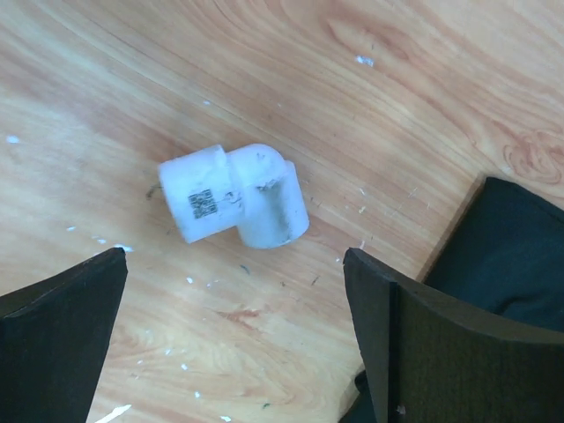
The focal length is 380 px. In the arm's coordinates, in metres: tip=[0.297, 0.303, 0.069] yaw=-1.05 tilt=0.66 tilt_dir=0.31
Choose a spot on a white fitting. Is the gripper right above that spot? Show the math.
White fitting: pixel (229, 189)
Where the gripper would land: (222, 226)
Error right in the picture ≈ 0.000 m
Error up in the picture ≈ 0.026 m
Picture right, in the arm's axes = (cos(yaw), sin(yaw)) = (cos(-1.05), sin(-1.05)) = (0.498, -0.867)
Picture up, in the arm's axes = (-sin(yaw), cos(yaw)) = (0.867, 0.498)
Move = error right · picture right + error up · picture up = 0.000 · (0.498, -0.867) + 0.026 · (0.867, 0.498) = (0.023, 0.013) m
New position = tip + move = (0.297, 0.303) + (0.023, 0.013) = (0.320, 0.316) m
Length of the move = √(0.023² + 0.013²) = 0.026 m
Lined up (within 0.02 m)? 0.026 ≥ 0.02, so no
